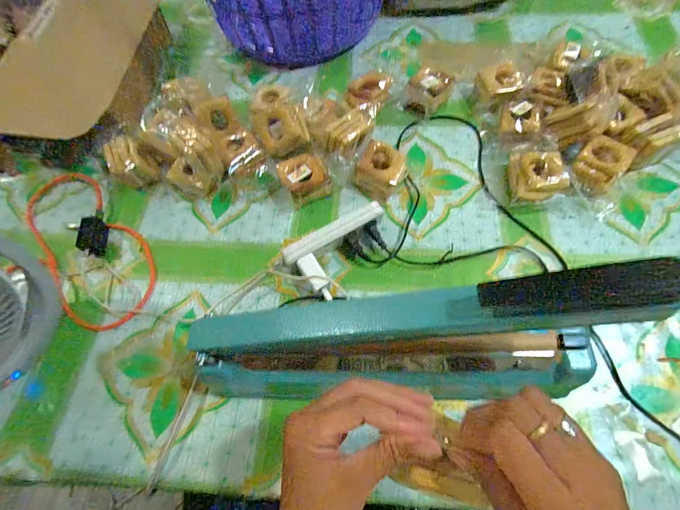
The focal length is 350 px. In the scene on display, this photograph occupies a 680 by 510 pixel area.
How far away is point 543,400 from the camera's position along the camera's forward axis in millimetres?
195

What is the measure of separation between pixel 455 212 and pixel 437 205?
0.029m

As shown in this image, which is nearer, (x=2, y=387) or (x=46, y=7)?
(x=2, y=387)

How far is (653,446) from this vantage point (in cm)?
37.5

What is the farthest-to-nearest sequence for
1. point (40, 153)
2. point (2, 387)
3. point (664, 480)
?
point (40, 153), point (2, 387), point (664, 480)

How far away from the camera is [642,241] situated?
478mm

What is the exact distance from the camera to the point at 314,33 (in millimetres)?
648

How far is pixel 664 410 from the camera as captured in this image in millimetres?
397

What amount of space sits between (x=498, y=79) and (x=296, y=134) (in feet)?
1.112

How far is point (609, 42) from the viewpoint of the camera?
2.079ft

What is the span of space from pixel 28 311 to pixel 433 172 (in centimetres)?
56.9

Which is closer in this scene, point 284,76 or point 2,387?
point 2,387

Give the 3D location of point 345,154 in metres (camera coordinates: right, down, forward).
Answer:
(0.009, -0.150, 0.525)

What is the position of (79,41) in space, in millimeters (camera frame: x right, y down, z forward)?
(-545, -447, 739)

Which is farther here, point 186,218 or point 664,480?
point 186,218

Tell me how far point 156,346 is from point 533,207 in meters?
0.536

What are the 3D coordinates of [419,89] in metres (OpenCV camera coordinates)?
(0.129, -0.268, 0.572)

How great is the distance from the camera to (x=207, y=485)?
37.7 centimetres

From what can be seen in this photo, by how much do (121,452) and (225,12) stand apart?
2.191 ft

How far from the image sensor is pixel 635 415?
387mm

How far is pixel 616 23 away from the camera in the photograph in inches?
26.13

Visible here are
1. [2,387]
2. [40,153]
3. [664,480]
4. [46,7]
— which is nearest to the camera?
[664,480]

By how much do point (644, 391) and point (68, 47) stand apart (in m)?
1.124
